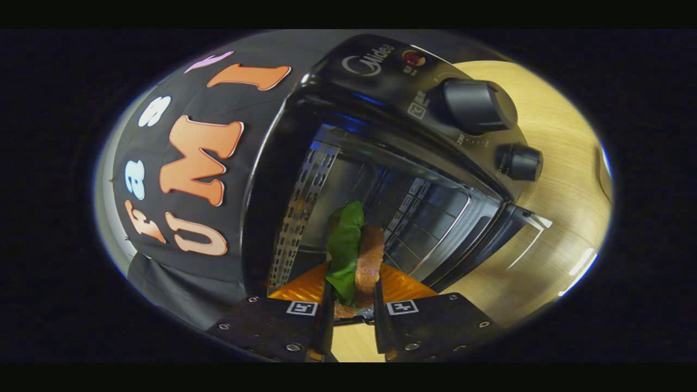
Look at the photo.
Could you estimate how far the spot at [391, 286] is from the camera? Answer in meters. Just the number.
0.095

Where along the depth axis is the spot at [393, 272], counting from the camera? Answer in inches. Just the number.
4.3

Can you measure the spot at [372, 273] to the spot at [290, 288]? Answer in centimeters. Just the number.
5.1

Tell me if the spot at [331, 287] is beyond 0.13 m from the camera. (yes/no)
no

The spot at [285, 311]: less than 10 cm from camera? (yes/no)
yes

